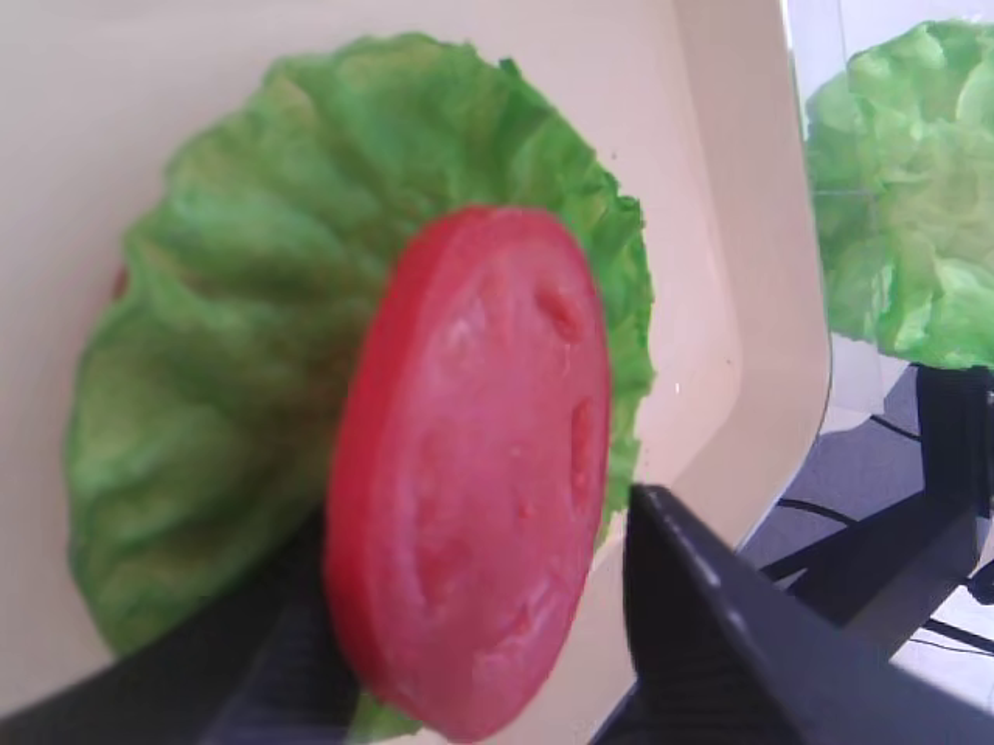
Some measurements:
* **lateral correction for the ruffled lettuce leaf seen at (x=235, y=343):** Left: 3.8 centimeters.
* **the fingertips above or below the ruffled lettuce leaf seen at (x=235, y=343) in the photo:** Below.
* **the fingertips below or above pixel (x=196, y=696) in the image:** Above.
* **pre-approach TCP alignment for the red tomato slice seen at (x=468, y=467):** Left: 0.5 centimeters / up: 2.2 centimeters.
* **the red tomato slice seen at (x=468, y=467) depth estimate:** 9.2 centimeters.
